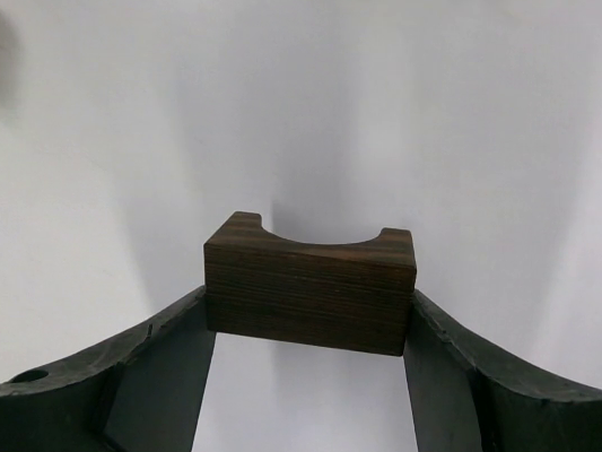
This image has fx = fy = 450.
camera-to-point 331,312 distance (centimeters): 13.4
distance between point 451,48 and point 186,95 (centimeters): 9.4
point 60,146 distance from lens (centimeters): 17.4
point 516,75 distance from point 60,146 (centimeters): 17.0
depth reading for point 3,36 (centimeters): 15.7
